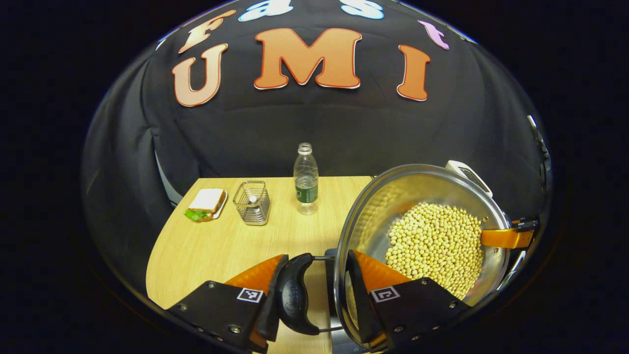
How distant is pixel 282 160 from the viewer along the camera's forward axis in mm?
644

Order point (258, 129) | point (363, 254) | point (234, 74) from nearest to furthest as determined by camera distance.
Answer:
point (363, 254)
point (234, 74)
point (258, 129)

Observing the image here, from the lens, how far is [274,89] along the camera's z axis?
0.436 meters

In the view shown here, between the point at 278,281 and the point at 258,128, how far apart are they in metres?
0.579

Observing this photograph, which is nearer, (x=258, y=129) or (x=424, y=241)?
(x=424, y=241)

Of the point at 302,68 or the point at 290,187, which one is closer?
the point at 302,68

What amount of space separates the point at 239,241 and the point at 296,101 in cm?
52.9

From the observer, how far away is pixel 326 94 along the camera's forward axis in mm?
458

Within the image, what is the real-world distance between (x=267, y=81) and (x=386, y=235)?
57.1 centimetres

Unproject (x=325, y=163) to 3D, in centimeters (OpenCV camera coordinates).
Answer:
(4.6, -7.7, 65.7)

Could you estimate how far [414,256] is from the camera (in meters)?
0.156

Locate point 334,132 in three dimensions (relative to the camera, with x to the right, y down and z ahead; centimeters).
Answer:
(7.5, -20.1, 56.4)

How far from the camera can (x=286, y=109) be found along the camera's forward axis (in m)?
0.499

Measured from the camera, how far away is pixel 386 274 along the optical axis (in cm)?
8.1

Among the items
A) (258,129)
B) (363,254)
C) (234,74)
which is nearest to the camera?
(363,254)

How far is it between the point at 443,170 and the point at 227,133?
68.2cm

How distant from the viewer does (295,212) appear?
0.477 meters

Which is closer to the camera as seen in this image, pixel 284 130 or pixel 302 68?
pixel 302 68

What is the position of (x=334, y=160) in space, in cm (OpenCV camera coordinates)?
(8.3, -9.0, 64.9)

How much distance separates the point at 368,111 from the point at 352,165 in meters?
0.269

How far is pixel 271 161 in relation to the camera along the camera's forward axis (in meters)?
0.642

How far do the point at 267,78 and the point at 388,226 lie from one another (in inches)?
22.24

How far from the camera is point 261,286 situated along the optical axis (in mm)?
70
